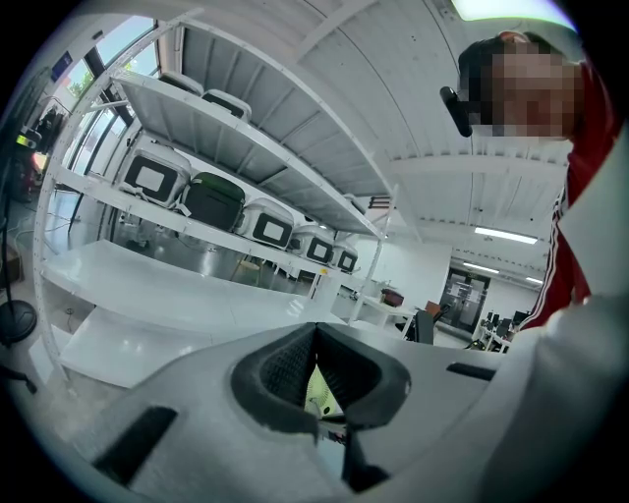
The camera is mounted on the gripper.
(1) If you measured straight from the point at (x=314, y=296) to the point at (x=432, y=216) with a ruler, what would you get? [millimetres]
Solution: 3523 millimetres
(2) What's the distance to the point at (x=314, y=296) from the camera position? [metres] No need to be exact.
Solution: 1.71 metres
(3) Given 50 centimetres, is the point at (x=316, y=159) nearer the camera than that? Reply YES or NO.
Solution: NO
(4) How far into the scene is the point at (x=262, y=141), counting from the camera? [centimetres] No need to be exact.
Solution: 51 centimetres
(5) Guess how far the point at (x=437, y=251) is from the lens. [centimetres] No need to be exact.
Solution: 388 centimetres
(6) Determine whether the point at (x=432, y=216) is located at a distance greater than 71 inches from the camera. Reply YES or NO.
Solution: YES
